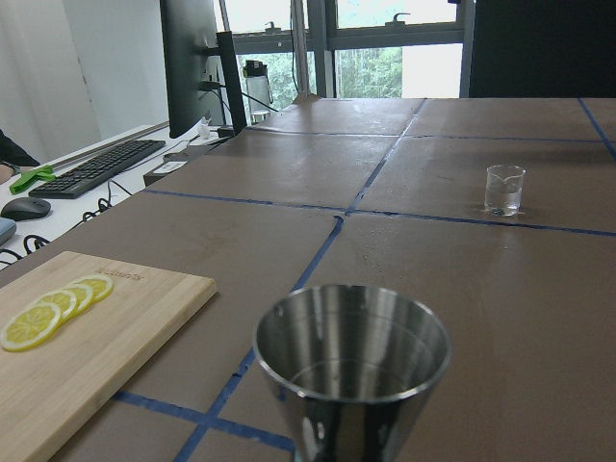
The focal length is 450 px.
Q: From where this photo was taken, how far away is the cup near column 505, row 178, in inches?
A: 24.0in, roughly.
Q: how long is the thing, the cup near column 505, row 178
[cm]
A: Roughly 7.2cm at its longest.
